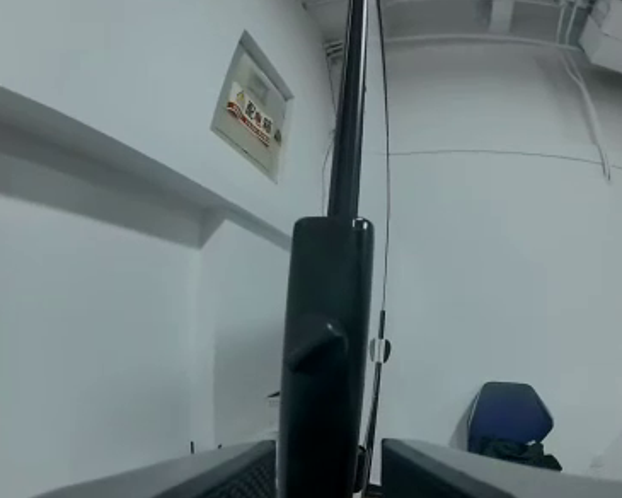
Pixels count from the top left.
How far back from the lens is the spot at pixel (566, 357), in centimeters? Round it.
That's 92 centimeters.
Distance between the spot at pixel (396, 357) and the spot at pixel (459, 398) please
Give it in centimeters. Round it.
Straight line: 43 centimeters.
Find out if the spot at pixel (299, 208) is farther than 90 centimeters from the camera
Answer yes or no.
yes
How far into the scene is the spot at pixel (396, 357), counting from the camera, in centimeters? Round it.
I'd estimate 129 centimeters.
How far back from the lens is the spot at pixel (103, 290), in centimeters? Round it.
The depth is 62 centimeters.
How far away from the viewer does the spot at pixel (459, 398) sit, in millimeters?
About 1096 millimeters.
